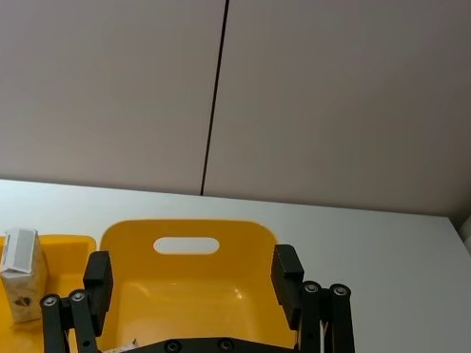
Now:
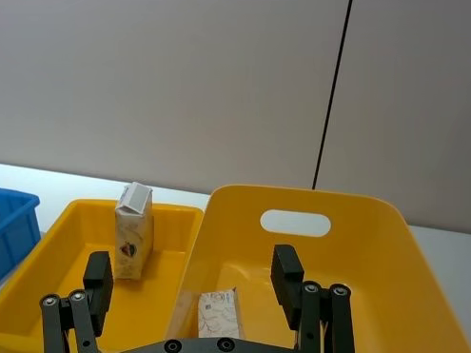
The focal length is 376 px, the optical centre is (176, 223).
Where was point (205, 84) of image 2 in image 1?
[79, 82]
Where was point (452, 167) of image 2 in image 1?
[323, 158]
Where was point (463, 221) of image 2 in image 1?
[332, 198]
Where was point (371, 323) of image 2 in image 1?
[256, 329]
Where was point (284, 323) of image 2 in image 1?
hidden
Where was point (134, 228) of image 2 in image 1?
[25, 286]
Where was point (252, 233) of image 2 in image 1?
[147, 257]
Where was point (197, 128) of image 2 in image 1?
[78, 127]
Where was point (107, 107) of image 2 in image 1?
out of view
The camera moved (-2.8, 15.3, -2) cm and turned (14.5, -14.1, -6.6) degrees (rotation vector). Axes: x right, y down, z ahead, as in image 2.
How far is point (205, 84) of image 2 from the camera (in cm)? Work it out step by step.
Same point in image 1: (79, 82)
Lens distortion: small
With the camera's turn undone = (79, 82) rotated by (-14.5, 14.1, 6.6) degrees = (187, 182)
Parallax in y = 182 - 84 = 98 px
Pixels from centre = 182 - 223 = -41 px
Depth = (focal length * move down - pixels from centre * move ahead) / parallax = (376 * 15.3 - (-41) * (-2)) / 98 = (5752.8 - 82) / 98 = 5670.8 / 98 = 57.9 cm
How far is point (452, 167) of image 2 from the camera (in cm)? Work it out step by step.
Same point in image 1: (323, 158)
Lens distortion: small
With the camera's turn undone = (323, 158) rotated by (-14.5, 14.1, 6.6) degrees = (444, 277)
Parallax in y = 277 - 167 = 110 px
Pixels from centre = 277 - 223 = 54 px
Depth = (focal length * move down - pixels from centre * move ahead) / parallax = (376 * 15.3 - 54 * (-2)) / 110 = (5752.8 - (-108)) / 110 = 5860.8 / 110 = 53.3 cm
